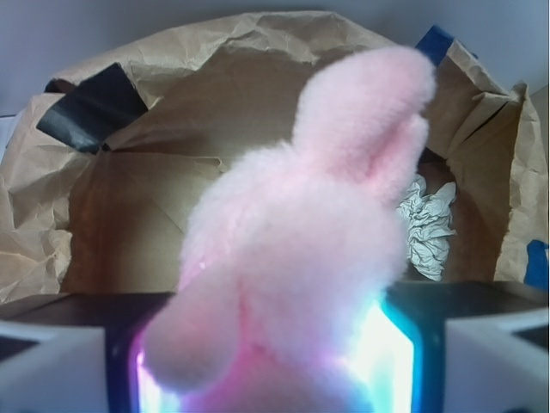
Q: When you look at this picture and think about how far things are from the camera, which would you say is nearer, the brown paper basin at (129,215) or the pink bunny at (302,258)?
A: The pink bunny
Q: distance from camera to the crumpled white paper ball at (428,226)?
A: 179 mm
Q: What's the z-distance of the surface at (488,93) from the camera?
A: 111 mm
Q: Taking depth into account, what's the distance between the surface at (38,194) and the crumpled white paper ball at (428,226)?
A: 207 mm
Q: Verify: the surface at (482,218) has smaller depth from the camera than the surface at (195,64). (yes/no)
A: No
